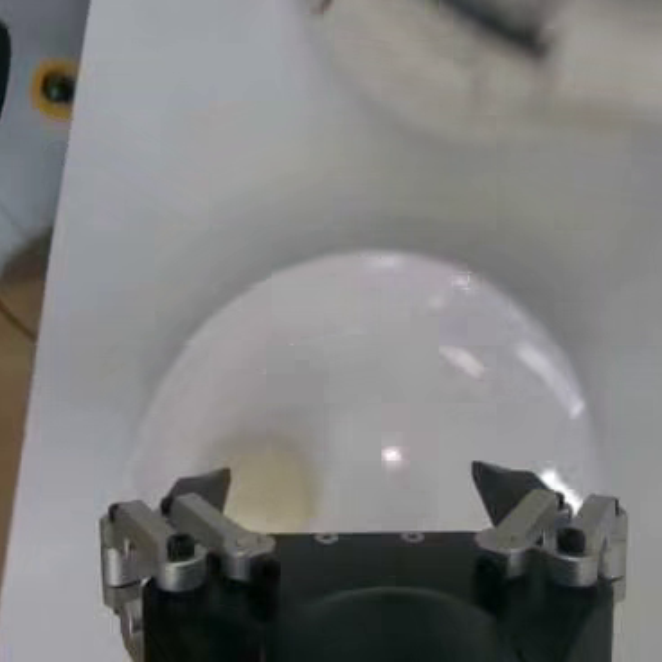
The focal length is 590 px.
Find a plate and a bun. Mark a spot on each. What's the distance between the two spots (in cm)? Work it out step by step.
Plate: pixel (360, 360), depth ≈ 40.1 cm
Bun: pixel (272, 483), depth ≈ 39.5 cm
Difference in the image plane ≈ 10.0 cm
Depth difference = 40.1 - 39.5 = 0.6 cm
Distance = √(difference in the image plane² + depth difference²) = √(10.0² + 0.6²) = 10.0 cm
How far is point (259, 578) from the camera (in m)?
0.149
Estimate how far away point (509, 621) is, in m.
0.135
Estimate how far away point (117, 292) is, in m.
0.385
